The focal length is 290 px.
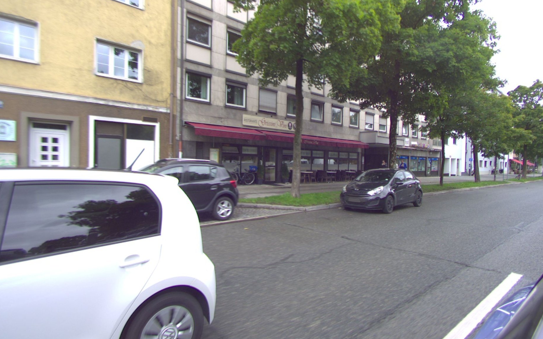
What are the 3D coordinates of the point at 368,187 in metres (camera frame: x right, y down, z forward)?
(3.17, 0.58, 9.57)

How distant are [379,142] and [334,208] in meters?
14.9

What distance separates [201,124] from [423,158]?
27.7 metres

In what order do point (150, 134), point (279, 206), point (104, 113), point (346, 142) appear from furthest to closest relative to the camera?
point (346, 142) > point (150, 134) > point (104, 113) > point (279, 206)

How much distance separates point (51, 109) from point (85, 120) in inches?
43.3

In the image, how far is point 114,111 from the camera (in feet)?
39.4

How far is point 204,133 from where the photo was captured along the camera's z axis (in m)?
13.3

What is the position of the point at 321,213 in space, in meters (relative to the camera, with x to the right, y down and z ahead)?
(1.62, 1.35, 9.43)

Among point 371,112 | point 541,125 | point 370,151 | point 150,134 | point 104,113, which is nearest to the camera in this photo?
point 104,113

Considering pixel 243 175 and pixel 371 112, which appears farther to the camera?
pixel 371 112

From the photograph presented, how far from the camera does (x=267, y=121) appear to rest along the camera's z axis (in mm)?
17346

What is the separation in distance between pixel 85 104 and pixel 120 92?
1.43 metres

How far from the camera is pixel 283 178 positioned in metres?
18.3

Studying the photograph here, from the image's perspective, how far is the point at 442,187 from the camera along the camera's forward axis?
18.5 m

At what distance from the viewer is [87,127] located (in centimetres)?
1146

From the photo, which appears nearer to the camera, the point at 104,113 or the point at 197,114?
the point at 104,113

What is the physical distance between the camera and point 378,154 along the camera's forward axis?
92.8 feet

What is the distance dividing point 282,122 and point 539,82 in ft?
131

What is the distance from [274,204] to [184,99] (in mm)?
7210

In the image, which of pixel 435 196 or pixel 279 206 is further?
pixel 435 196

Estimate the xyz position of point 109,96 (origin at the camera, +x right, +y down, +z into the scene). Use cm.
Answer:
(-662, -286, 1193)

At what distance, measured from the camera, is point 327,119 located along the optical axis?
2119 centimetres

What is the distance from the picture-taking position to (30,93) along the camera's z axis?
1026 centimetres
